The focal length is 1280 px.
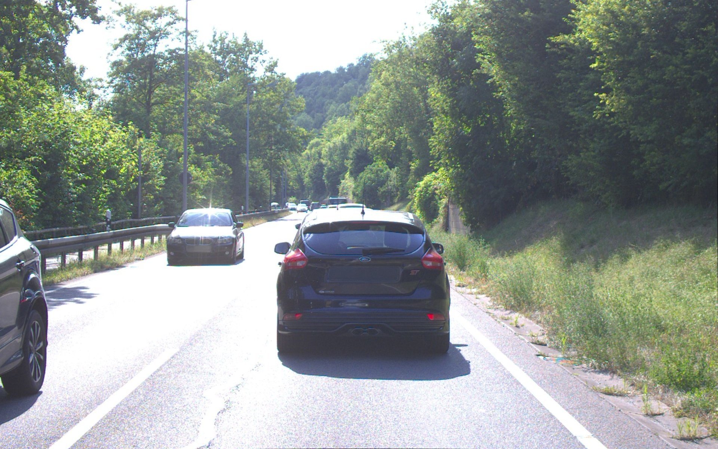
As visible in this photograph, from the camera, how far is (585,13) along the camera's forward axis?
28.7 m

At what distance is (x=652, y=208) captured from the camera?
27020mm

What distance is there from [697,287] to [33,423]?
10231mm

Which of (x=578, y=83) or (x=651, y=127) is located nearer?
(x=651, y=127)

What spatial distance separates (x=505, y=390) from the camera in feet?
34.9

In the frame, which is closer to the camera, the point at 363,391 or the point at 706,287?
the point at 363,391

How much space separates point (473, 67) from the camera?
38262mm

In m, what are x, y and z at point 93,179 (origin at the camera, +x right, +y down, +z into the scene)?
(-9.52, -1.45, 46.33)

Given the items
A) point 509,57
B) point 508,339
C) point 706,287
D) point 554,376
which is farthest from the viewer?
point 509,57

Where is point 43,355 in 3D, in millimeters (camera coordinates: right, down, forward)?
(-2533, 1089, 10377)

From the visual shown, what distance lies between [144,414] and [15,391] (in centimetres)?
124

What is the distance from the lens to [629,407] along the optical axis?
32.0 feet

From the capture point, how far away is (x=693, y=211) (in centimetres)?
2288

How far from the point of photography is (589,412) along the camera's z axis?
371 inches

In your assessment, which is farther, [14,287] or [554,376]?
[554,376]

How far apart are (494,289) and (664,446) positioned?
13737 mm

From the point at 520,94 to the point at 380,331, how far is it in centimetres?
2157

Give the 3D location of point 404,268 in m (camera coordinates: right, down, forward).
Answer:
(0.46, 0.46, 12.23)

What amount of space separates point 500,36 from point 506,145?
7057 millimetres

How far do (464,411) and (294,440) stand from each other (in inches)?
65.3

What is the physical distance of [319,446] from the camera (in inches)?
315

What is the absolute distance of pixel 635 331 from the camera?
13315 mm

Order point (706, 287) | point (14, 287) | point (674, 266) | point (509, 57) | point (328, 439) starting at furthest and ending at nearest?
point (509, 57), point (674, 266), point (706, 287), point (14, 287), point (328, 439)
